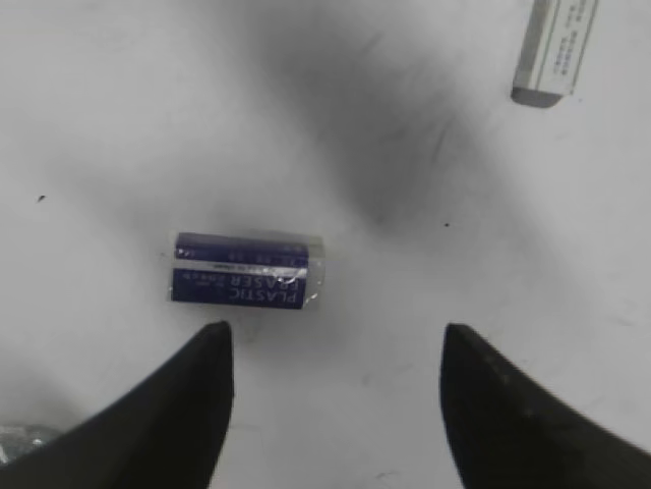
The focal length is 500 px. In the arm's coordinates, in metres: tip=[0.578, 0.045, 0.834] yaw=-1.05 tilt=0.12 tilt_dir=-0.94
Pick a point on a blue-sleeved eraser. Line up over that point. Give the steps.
Blue-sleeved eraser: at (242, 271)
Going straight down, the gripper lands at: (314, 263)
Offset right in the image: about -0.024 m
Offset up in the image: about 0.001 m
Image right, in the arm's axes = (cos(yaw), sin(yaw)) = (cos(-1.05), sin(-1.05)) = (0.498, -0.867)
Image up, in the arm's axes = (-sin(yaw), cos(yaw)) = (0.867, 0.498)
Move = offset right * image right + offset up * image up = -0.024 * (0.498, -0.867) + 0.001 * (0.867, 0.498) = (-0.011, 0.021) m
Target = tip + move = (0.578, 0.045) + (-0.011, 0.021) = (0.567, 0.066) m
Length of the move = sqrt((-0.011)^2 + 0.021^2) = 0.024 m
Lined up before moving (within 0.02 m)? 0.024 >= 0.02, so no
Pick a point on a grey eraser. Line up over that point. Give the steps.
Grey eraser: at (554, 51)
Going straight down, the gripper lands at: (314, 263)
Offset right in the image: about 0.075 m
Offset up in the image: about 0.068 m
Image right, in the arm's axes = (cos(yaw), sin(yaw)) = (cos(-1.05), sin(-1.05)) = (0.498, -0.867)
Image up, in the arm's axes = (-sin(yaw), cos(yaw)) = (0.867, 0.498)
Move = offset right * image right + offset up * image up = 0.075 * (0.498, -0.867) + 0.068 * (0.867, 0.498) = (0.096, -0.031) m
Target = tip + move = (0.578, 0.045) + (0.096, -0.031) = (0.674, 0.014) m
Length of the move = sqrt(0.096^2 + (-0.031)^2) = 0.101 m
Lined up before moving (within 0.02 m)? 0.101 >= 0.02, so no
